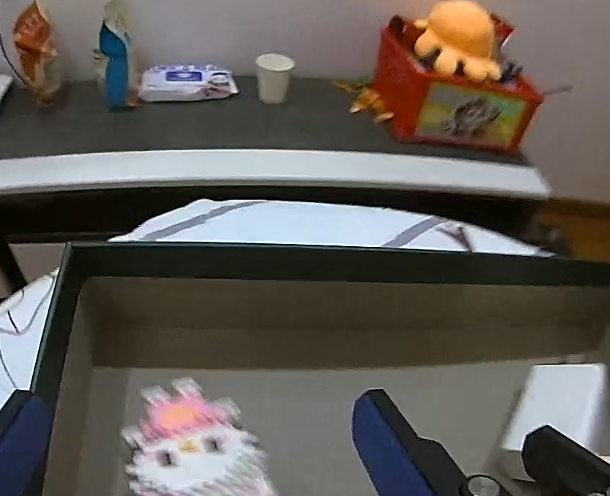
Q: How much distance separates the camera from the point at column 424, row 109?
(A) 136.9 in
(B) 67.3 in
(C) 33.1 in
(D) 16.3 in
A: C
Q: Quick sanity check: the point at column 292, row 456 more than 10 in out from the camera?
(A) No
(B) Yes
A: A
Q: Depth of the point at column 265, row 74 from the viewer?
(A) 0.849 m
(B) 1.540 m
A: A
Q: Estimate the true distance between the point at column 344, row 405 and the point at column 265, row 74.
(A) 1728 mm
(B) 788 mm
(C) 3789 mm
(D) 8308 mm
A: B
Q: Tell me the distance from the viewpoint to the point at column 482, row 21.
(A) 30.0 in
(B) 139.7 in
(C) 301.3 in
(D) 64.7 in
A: A
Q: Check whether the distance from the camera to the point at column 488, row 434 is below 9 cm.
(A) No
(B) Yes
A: A
